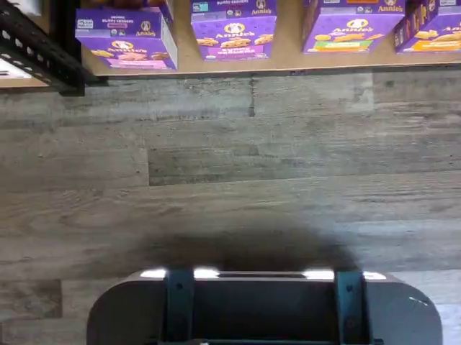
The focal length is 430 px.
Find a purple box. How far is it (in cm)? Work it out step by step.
Pixel: (233, 29)
Endpoints: (194, 30), (274, 30)
Span in the image = 274 - 194 = 80 px
True span ~ 13.8 cm
Depth = focal length * true span / span in the image = 430 * 13.8 / 80 = 74.2 cm
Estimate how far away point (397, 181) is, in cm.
94.6
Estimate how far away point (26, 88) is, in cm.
97.9
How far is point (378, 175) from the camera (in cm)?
94.8
